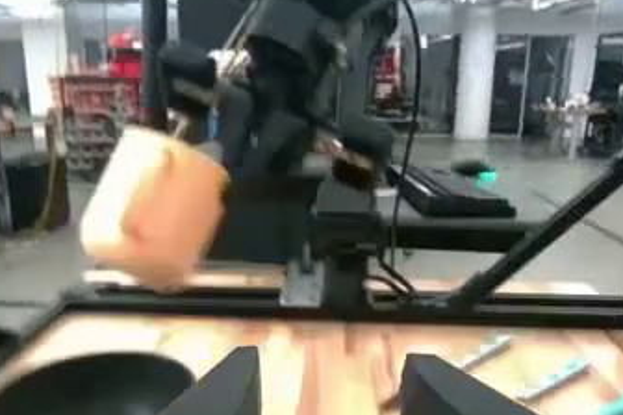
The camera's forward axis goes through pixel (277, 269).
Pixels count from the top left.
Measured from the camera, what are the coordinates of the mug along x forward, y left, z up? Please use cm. (39.7, 8.1, 4.3)
